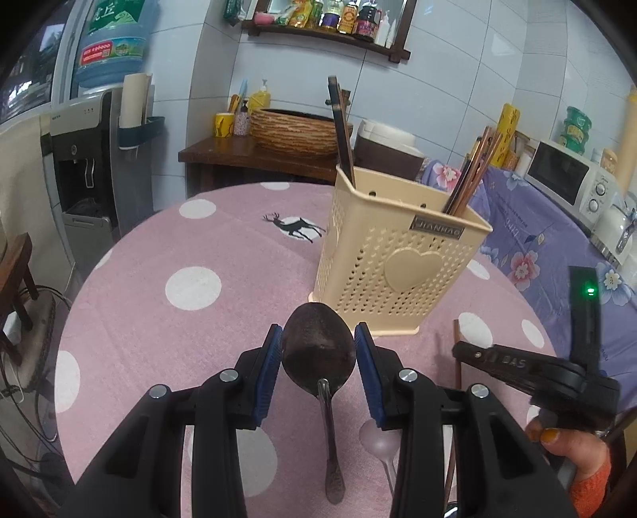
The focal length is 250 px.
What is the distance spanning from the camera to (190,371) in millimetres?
181

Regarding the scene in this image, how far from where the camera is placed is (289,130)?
0.68 metres

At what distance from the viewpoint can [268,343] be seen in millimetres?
101

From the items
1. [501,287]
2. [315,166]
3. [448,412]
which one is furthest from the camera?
[315,166]

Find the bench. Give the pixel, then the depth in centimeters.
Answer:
(199,319), 22.7 centimeters

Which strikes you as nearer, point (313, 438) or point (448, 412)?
point (448, 412)

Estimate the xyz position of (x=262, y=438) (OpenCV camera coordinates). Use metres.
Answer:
(-0.044, 0.134, 0.154)

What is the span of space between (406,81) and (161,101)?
106.8 centimetres

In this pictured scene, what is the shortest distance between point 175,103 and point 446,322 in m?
0.98

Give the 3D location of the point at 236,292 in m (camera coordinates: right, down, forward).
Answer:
(-0.095, 0.028, 0.267)

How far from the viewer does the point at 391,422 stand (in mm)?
65

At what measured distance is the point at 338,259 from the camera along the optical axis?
19.0 cm

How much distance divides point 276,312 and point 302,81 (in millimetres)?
1104

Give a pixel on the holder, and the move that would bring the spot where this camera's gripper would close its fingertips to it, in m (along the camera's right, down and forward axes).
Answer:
(398,259), offset (0.064, -0.041, 0.058)

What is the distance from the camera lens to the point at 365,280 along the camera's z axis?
0.20 metres

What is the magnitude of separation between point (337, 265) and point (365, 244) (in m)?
0.03

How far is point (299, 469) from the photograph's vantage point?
0.14m

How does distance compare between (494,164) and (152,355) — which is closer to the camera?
(152,355)

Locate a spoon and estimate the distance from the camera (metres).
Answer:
[319,347], 0.105 metres

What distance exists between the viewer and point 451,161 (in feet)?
3.69
